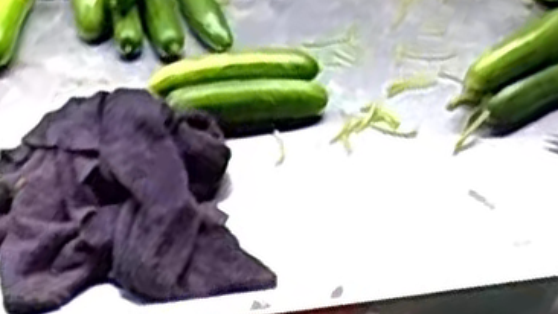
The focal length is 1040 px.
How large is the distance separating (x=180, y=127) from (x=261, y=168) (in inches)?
3.00

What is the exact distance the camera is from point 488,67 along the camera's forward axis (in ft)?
2.70

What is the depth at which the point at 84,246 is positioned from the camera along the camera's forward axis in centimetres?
70.0

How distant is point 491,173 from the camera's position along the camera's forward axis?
800 millimetres

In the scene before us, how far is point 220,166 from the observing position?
30.21 inches

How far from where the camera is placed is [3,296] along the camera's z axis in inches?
27.00

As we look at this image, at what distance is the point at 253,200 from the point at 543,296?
215 mm

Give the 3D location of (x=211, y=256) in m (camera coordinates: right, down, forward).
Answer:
(-0.046, 0.067, 0.699)

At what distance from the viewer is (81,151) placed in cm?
73.8

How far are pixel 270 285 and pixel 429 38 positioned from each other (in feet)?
1.15

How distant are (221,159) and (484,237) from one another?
198 millimetres

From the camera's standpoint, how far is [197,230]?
2.332ft

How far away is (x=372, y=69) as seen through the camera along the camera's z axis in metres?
0.91

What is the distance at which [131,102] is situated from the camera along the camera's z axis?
77.9 cm

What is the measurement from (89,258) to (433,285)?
9.22 inches

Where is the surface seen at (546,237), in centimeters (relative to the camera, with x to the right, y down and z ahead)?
(18.7, 5.7, 75.2)

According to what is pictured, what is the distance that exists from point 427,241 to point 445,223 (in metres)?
0.03

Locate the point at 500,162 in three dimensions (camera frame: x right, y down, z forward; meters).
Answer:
(0.167, 0.004, 0.808)
